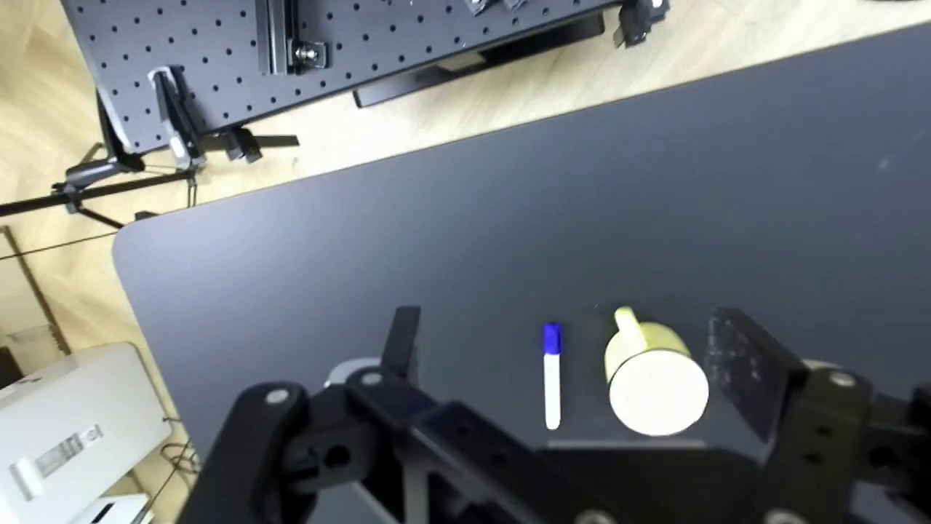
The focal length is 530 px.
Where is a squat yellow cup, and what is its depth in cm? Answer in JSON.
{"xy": [655, 383], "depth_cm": 51.3}
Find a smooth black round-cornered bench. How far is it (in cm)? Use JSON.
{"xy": [567, 225], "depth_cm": 57.3}
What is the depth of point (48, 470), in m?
1.338
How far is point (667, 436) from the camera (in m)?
0.626
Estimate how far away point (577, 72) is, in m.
1.272
